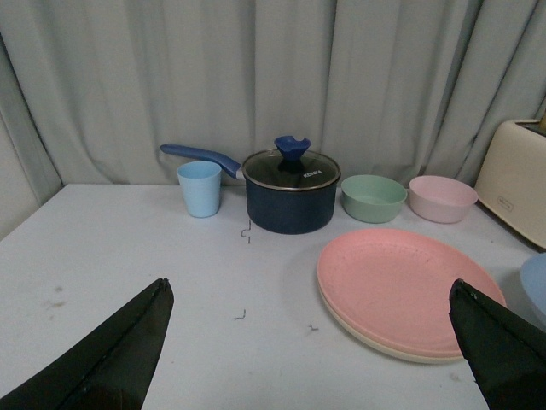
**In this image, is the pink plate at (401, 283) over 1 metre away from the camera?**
No

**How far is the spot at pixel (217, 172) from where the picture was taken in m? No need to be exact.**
0.58 metres

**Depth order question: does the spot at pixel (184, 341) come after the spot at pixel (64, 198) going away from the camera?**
No

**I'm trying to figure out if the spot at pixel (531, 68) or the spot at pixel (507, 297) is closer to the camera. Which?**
The spot at pixel (507, 297)

